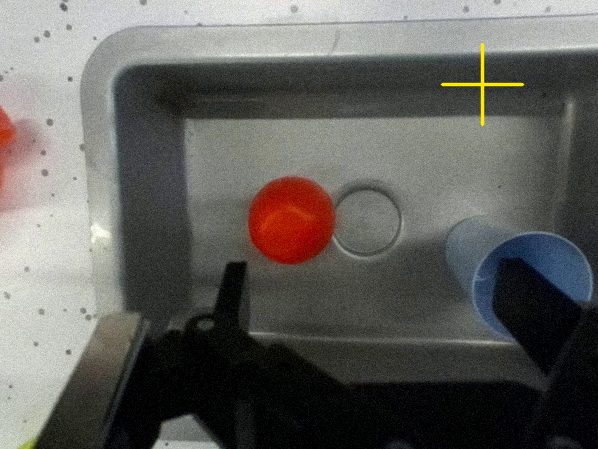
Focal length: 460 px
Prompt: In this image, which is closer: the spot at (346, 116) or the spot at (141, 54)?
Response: The spot at (141, 54)

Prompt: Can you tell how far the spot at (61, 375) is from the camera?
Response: 8.7 inches

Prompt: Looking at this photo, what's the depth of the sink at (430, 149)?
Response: 9.4 inches

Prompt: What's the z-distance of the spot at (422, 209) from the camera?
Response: 9.6 inches

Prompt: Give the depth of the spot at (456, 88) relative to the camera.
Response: 8.7 inches

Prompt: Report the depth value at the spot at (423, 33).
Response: 6.6 inches

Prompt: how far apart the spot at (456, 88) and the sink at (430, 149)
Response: 1.3 inches

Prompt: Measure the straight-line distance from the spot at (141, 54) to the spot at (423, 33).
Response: 4.4 inches

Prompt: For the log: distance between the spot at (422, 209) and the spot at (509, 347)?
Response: 3.3 inches

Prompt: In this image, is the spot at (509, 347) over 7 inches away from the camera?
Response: Yes

